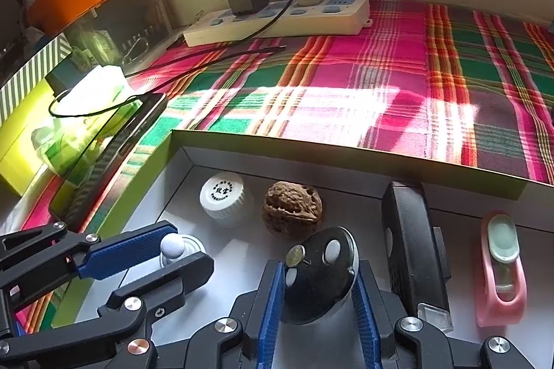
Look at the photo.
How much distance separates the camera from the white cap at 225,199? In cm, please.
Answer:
15.0 centimetres.
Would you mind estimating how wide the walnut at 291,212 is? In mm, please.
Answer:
Approximately 29 millimetres.
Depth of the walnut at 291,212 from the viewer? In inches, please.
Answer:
That's 5.2 inches.
